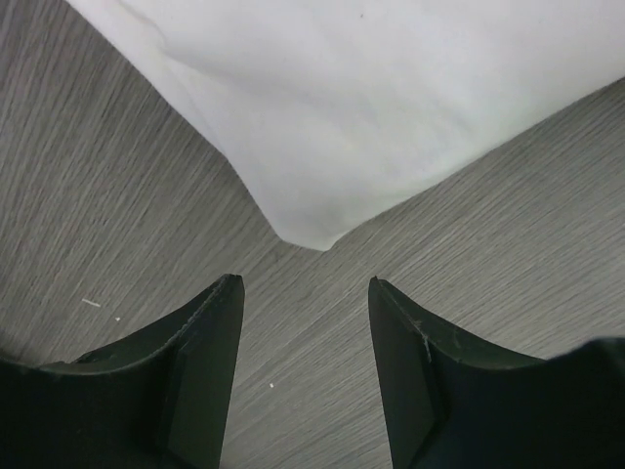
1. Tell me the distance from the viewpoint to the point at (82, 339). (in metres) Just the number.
0.24
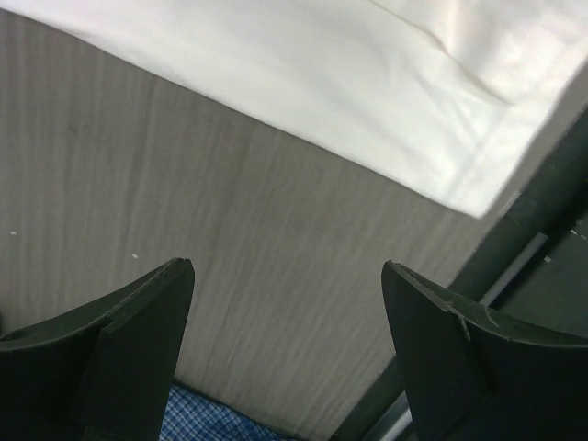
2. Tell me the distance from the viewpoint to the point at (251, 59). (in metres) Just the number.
0.20
